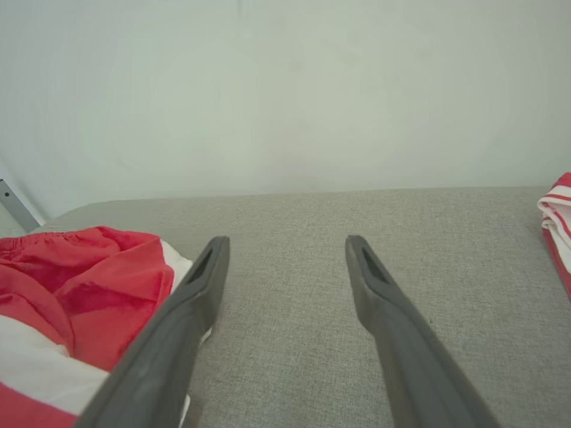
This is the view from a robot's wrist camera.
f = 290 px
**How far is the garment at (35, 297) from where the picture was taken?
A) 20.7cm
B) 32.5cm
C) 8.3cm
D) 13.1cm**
A)

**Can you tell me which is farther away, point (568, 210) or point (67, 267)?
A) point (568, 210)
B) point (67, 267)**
B)

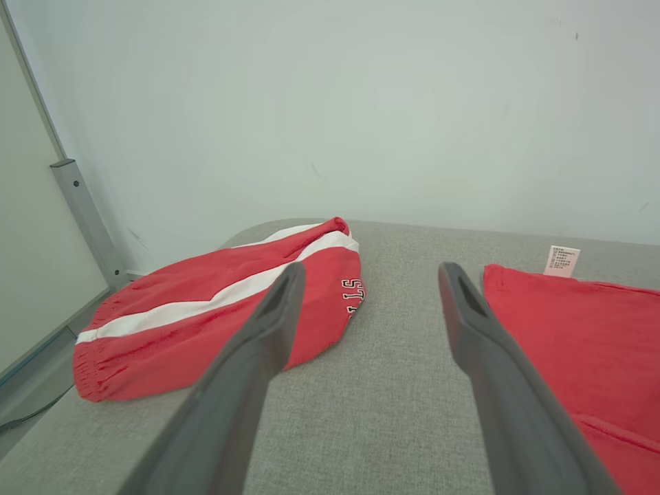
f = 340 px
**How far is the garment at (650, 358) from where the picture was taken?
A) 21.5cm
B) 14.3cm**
A)

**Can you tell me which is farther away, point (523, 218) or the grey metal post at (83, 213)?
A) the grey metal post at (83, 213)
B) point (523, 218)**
A)

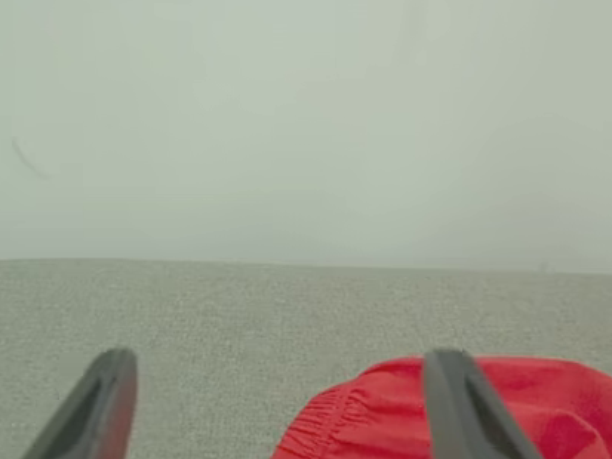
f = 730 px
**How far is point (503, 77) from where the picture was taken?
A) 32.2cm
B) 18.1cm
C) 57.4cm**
C)

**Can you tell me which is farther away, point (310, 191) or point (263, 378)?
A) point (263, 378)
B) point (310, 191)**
B)

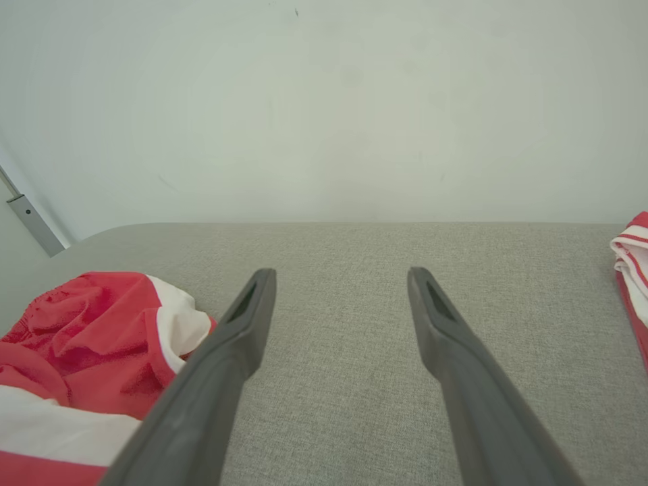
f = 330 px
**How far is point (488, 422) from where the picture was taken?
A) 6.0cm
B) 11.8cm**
A)

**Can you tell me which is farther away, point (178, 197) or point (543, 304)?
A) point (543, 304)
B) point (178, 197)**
B)

